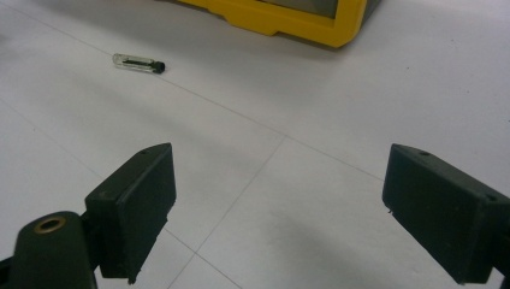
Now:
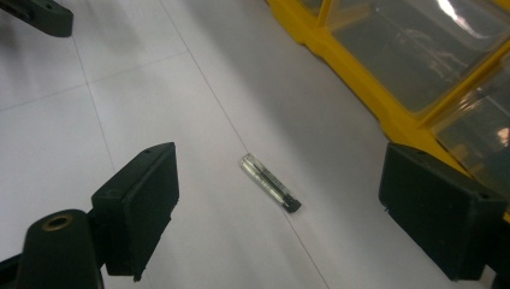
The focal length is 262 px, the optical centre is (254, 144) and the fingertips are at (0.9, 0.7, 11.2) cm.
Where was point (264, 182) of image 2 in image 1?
[133, 66]
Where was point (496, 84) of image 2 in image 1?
out of view
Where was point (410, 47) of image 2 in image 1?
out of view
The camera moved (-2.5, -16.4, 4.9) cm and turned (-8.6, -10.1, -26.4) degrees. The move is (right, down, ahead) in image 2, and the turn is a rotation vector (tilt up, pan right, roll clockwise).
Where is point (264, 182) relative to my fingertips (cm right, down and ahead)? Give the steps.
Match in image 1: (133, 66)
Lens distortion: small
With the camera's turn undone = (133, 66) rotated by (8.6, 10.1, 26.4) degrees = (233, -10)
Parallax in y = -10 - 182 = -192 px
Pixels from centre = -10 - 144 = -154 px
Depth = (focal length * move down - pixels from centre * move ahead) / parallax = (262 * (-16.4) - (-154) * 4.9) / (-192) = (-4296.8 - (-754.6)) / (-192) = -3542.2 / (-192) = 18.4 cm
Right of the camera = (x - centre x) * depth / focal length = (264 - 254) * 18.4 / 262 = 0.7 cm
Down from the camera = (y - centre y) * depth / focal length = (182 - 144) * 18.4 / 262 = 2.7 cm
Offset = (right, down, depth) - fingertips = (0.7, 2.7, 18.4) - (0.9, 0.7, 11.2) = (-0.2, 2.0, 7.2) cm
Between the fingers? no
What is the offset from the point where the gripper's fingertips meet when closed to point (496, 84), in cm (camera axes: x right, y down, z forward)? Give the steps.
Match in image 1: out of view, so can't triangulate
Depth by eye ≈ 13.5 cm
Right of the camera = (x - centre x) * depth / focal length = (496 - 254) * 13.5 / 262 = 12.5 cm
Down from the camera = (y - centre y) * depth / focal length = (84 - 144) * 13.5 / 262 = -3.1 cm
Offset = (right, down, depth) - fingertips = (12.5, -3.1, 13.5) - (0.9, 0.7, 11.2) = (11.6, -3.8, 2.3) cm
Between the fingers? no
